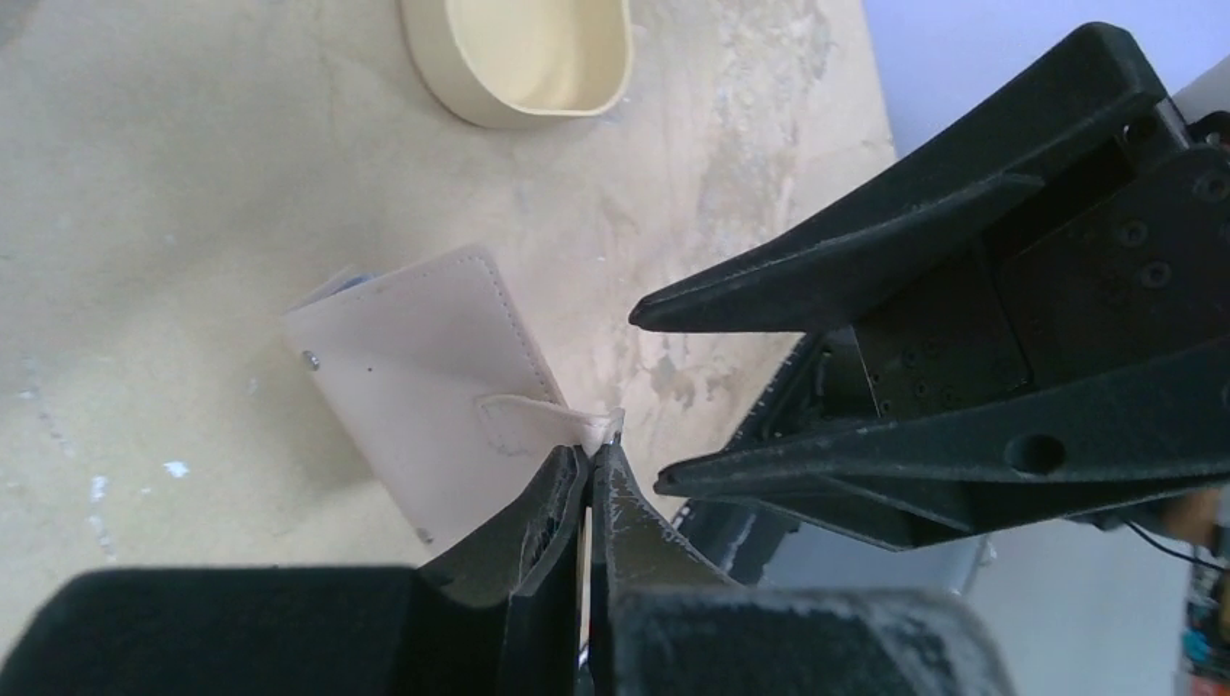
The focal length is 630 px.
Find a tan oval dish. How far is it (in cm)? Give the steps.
Position in the image: (522, 61)
Endpoints: (417, 63), (630, 63)
Apparent size = 630 − 417 = 213 px
True size ≈ 10.0 cm
Distance from the camera = focal length × true size ÷ apparent size = 630 × 10.0 ÷ 213 = 29.6 cm
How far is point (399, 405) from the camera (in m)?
0.193
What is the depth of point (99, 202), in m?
0.201
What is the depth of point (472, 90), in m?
0.257
